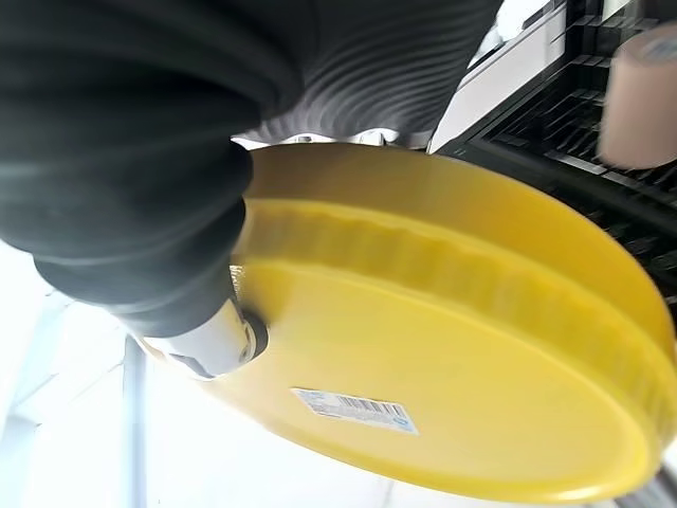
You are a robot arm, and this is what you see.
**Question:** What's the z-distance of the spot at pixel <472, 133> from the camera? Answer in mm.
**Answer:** approximately 516 millimeters

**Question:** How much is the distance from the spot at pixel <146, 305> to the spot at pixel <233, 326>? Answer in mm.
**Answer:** approximately 34 millimeters

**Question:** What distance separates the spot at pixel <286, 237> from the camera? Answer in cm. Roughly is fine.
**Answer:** approximately 9 centimeters

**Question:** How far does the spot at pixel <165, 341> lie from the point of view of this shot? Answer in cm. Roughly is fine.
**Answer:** approximately 8 centimeters

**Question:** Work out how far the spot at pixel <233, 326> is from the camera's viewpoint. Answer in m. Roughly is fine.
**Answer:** approximately 0.10 meters

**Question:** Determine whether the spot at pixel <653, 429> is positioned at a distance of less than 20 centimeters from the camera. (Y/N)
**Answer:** Y

